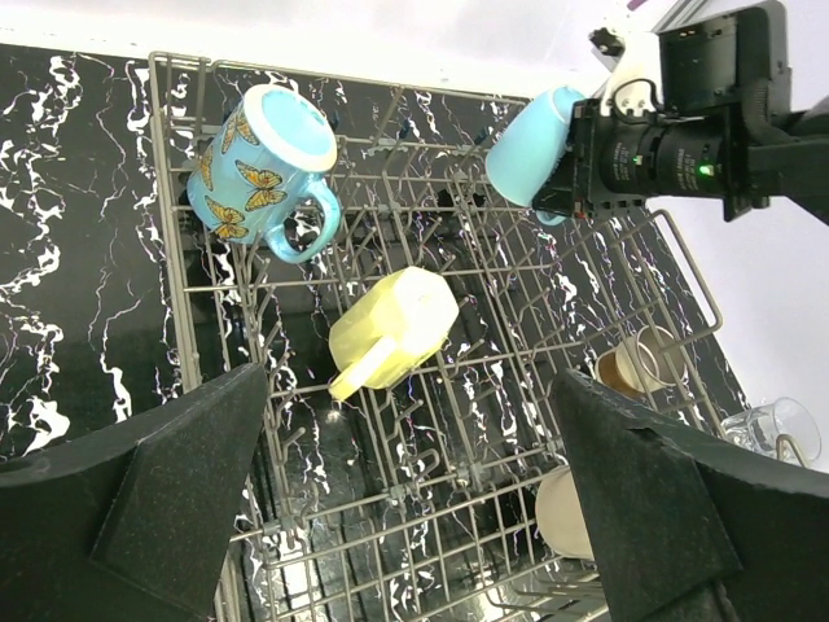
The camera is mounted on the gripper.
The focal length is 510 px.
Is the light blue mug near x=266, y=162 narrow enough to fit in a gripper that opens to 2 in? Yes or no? No
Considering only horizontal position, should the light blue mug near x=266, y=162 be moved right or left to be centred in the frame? right
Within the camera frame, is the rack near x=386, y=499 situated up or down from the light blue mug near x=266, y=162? down
